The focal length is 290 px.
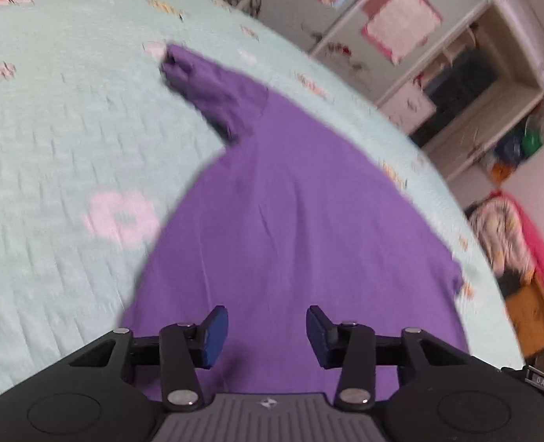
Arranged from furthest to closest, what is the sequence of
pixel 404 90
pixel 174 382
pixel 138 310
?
pixel 404 90, pixel 138 310, pixel 174 382

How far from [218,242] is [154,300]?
0.224ft

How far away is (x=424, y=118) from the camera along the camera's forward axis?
2.262m

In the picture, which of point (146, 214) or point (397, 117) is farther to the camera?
point (397, 117)

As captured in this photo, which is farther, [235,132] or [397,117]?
[397,117]

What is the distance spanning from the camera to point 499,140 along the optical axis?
2287 mm

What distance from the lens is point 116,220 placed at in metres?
0.166

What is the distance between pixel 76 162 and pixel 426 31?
2557mm

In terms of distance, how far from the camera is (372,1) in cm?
164.6

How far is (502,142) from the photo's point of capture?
2.257m

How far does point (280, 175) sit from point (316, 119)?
0.863 ft

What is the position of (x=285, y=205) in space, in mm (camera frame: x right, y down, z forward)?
(13, -15, 287)

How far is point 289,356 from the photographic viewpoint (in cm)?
18.0

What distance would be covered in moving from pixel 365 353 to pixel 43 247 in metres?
0.163

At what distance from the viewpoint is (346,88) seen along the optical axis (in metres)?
1.197

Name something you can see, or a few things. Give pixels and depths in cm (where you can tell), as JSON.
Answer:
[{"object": "purple shirt", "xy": [297, 226], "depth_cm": 27.8}, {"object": "pale green quilted bedspread", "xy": [46, 140], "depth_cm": 16.0}, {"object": "bedside", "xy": [490, 295]}]

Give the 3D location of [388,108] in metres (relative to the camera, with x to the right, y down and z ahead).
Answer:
(0.999, -0.985, 2.244)

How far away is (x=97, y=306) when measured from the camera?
127mm
